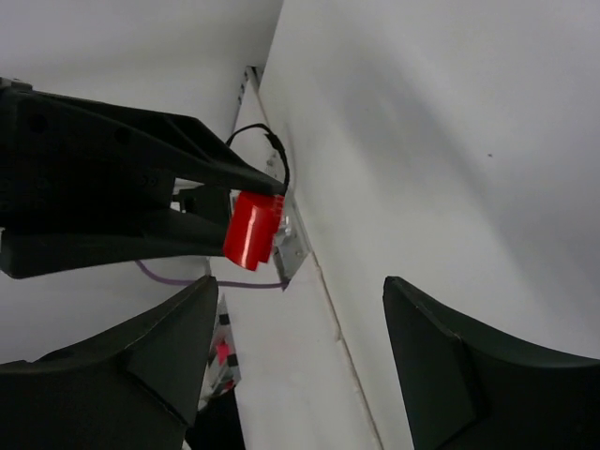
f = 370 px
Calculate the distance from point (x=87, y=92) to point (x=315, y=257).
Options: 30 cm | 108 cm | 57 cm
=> 57 cm
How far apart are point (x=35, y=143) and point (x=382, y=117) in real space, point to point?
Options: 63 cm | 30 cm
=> 30 cm
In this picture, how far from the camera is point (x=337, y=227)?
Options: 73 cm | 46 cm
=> 46 cm
